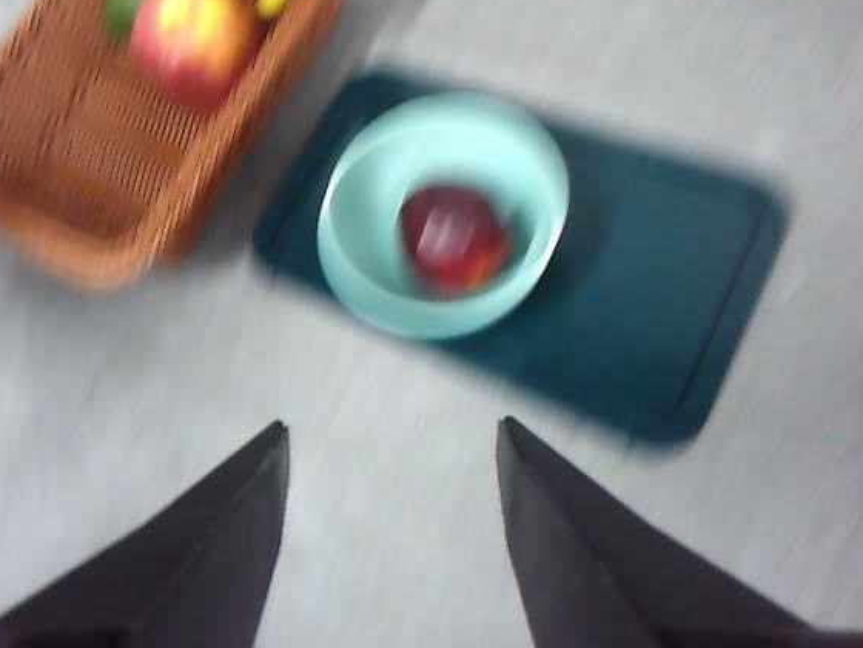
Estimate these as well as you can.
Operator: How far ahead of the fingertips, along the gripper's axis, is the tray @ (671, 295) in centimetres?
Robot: around 22.2 centimeters
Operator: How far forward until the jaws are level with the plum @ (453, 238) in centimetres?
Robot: around 21.4 centimeters
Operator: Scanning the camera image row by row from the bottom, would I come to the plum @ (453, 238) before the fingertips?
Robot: no
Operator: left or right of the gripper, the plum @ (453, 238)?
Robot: right
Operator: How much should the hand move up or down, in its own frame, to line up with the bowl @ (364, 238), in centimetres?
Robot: down by 4.4 centimeters
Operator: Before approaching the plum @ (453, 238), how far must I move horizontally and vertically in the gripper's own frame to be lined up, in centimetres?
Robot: right by 3.0 centimeters; down by 3.2 centimeters
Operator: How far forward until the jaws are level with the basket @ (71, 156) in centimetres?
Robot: around 36.3 centimeters
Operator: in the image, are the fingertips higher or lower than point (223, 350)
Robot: lower
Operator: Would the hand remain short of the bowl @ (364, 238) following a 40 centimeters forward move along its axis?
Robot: no
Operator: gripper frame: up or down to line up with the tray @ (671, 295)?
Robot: down
